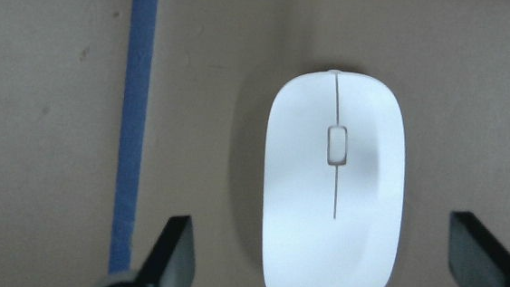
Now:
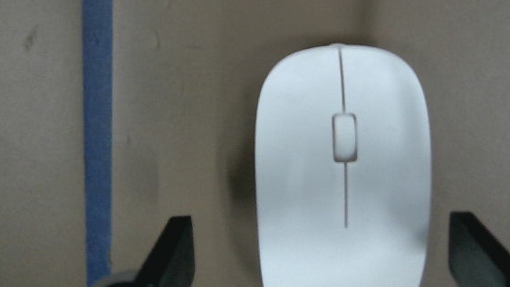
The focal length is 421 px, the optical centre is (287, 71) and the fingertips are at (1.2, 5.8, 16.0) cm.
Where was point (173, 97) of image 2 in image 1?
[197, 106]
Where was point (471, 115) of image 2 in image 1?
[439, 133]
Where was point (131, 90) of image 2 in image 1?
[163, 99]
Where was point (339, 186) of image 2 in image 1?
[330, 184]
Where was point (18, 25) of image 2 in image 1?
[75, 41]
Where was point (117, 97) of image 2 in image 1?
[151, 104]
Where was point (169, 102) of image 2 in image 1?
[194, 110]
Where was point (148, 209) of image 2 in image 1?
[168, 200]
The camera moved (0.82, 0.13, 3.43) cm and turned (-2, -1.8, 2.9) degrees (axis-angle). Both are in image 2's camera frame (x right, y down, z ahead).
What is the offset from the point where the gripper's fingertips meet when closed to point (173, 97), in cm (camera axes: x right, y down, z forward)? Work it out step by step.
Same point in image 1: (197, 106)
Lens distortion: small
Without the rotation = (197, 106) rotated by (2, 1.8, -2.9) degrees = (212, 95)
Disparity in x = 212 − 173 = 39 px
Pixels from centre = 212 − 287 = -75 px
Depth = (focal length × move right − pixels from centre × move ahead) ÷ disparity = (421 × 0.82 − (-75) × 3.43) ÷ 39 = (345.22 − (-257.25)) ÷ 39 = 602.47 ÷ 39 = 15.4 cm
Right of the camera = (x − centre x) × depth ÷ focal length = (173 − 287) × 15.4 ÷ 421 = -4.2 cm
Down from the camera = (y − centre y) × depth ÷ focal length = (97 − 71) × 15.4 ÷ 421 = 1.0 cm
Offset = (right, down, depth) − fingertips = (-4.2, 1.0, 15.4) − (1.2, 5.8, 16.0) = (-5.4, -4.8, -0.6) cm
Between the fingers? no
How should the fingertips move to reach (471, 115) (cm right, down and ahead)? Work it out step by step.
Same point in image 1: (439, 133)
Lens distortion: small
Without the rotation = (439, 133) rotated by (2, 1.8, -2.9) degrees = (456, 111)
Disparity in x = 456 − 471 = -15 px
Pixels from centre = 456 − 287 = 169 px
Depth = (focal length × move right − pixels from centre × move ahead) ÷ disparity = (421 × 0.82 − 169 × 3.43) ÷ (-15) = (345.22 − 579.67) ÷ (-15) = -234.45 ÷ (-15) = 15.6 cm
Right of the camera = (x − centre x) × depth ÷ focal length = (471 − 287) × 15.6 ÷ 421 = 6.8 cm
Down from the camera = (y − centre y) × depth ÷ focal length = (115 − 71) × 15.6 ÷ 421 = 1.6 cm
Offset = (right, down, depth) − fingertips = (6.8, 1.6, 15.6) − (1.2, 5.8, 16.0) = (5.6, -4.2, -0.4) cm
Between the fingers? no
